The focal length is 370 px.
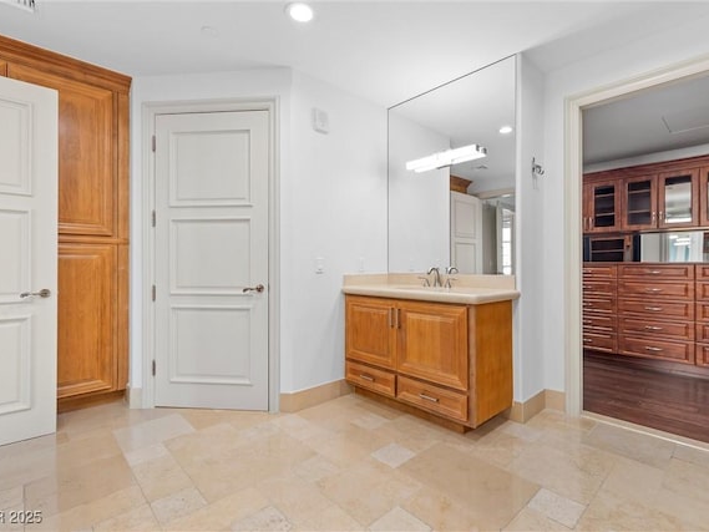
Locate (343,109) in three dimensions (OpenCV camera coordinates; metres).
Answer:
(-0.09, -1.33, 3.18)

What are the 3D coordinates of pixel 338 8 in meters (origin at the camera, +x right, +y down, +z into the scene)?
(-0.09, -1.47, 2.13)

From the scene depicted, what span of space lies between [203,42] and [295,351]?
7.31 ft

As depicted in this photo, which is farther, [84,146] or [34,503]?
[84,146]

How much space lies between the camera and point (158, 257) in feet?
9.66

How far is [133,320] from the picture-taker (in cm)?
296

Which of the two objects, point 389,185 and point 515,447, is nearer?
point 515,447

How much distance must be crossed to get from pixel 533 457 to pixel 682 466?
0.77m

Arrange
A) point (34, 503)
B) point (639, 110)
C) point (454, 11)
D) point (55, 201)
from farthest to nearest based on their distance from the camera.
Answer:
point (639, 110) > point (55, 201) > point (454, 11) > point (34, 503)

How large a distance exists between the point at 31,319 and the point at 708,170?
240 inches

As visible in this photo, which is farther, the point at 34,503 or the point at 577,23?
the point at 577,23

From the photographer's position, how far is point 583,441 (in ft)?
7.45

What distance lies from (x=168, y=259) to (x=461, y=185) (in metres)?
2.41

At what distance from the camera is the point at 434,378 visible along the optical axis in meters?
2.46

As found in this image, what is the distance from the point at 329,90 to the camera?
3.07 meters

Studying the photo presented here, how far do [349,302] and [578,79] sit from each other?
2414 mm

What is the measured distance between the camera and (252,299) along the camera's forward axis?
2.88 meters

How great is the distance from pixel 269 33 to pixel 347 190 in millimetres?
1255

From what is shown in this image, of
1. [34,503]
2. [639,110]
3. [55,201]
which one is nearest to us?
[34,503]

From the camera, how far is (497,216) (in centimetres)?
283

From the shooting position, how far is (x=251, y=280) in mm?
2880

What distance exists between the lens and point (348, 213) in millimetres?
3214

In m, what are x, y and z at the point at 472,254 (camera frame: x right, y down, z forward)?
(0.95, -0.09, 2.96)
